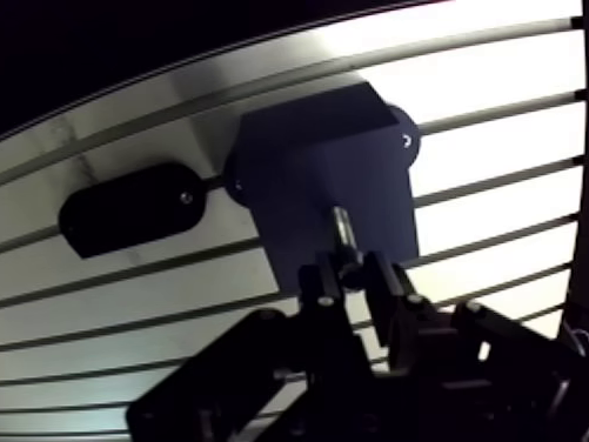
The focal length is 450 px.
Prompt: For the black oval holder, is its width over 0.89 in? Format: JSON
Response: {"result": true}

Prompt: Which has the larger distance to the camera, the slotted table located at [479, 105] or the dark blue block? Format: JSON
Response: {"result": "slotted table"}

